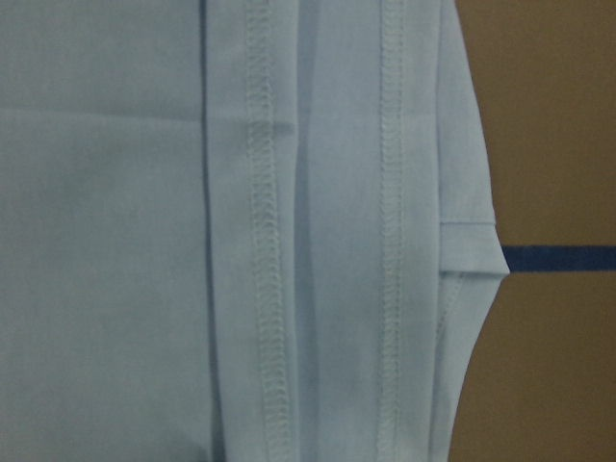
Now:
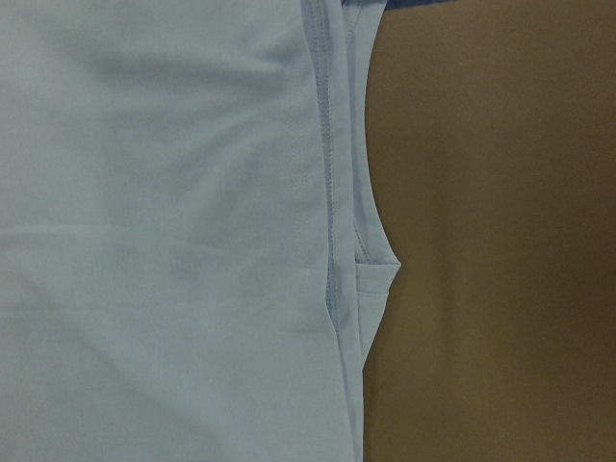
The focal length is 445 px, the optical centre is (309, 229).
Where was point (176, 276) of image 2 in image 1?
out of view
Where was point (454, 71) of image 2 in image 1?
[582, 387]
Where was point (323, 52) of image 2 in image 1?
[401, 346]
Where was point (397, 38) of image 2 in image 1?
[512, 329]
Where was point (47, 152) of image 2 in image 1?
out of view
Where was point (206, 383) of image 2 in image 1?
out of view
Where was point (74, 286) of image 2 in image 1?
out of view
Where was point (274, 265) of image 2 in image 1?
out of view
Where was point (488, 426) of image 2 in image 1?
out of view
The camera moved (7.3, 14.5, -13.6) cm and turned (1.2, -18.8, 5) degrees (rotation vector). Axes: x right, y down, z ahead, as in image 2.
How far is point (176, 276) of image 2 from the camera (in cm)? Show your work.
In image 1: out of view, so can't triangulate
Depth ≈ 28.1 cm
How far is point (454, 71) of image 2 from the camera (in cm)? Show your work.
In image 1: (582, 387)
Lens distortion: small
Corrected for the turn = (582, 387) rotated by (-1.2, 18.8, -5) degrees = (871, 413)
Disparity in x = 871 - 454 = 417 px
Pixels from centre = 871 - 309 = 562 px
Depth = (focal length · move right - pixels from centre · move ahead) / disparity = (445 · 7.3 - 562 · (-13.6)) / 417 = (3248.5 - (-7643.2)) / 417 = 10891.7 / 417 = 26.1 cm
